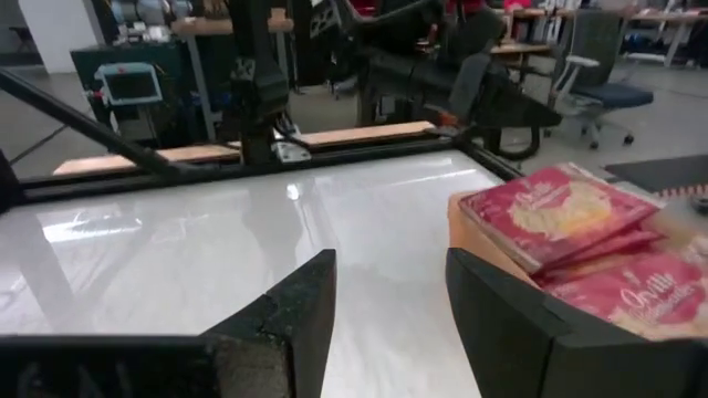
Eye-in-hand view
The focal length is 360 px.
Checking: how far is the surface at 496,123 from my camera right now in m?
about 0.342 m
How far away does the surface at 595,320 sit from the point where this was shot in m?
about 0.063 m
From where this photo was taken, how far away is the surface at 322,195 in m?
about 0.519 m
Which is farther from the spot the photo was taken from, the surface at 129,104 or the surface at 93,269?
the surface at 129,104
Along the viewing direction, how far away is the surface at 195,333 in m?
about 0.307 m
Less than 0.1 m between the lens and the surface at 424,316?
no
